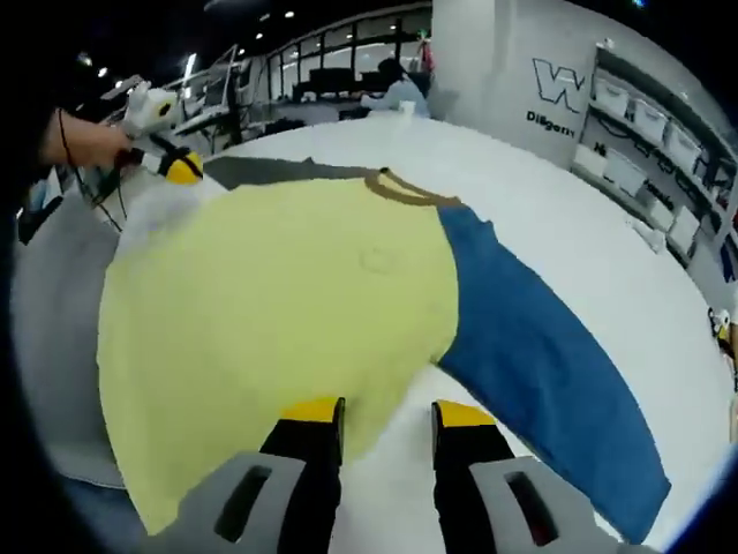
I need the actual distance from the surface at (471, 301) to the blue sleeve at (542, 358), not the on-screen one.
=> About 0.070 m.
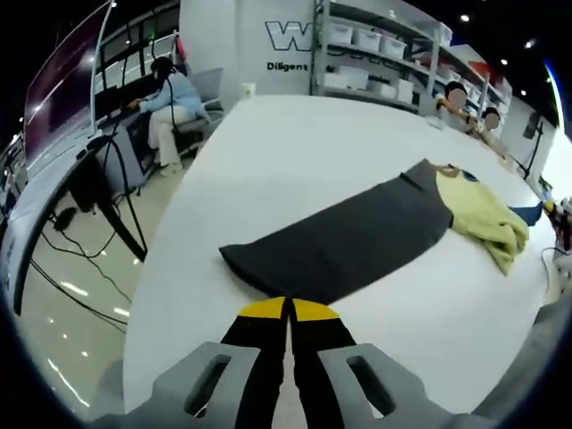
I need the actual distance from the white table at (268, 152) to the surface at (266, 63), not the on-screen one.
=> About 2.344 m.
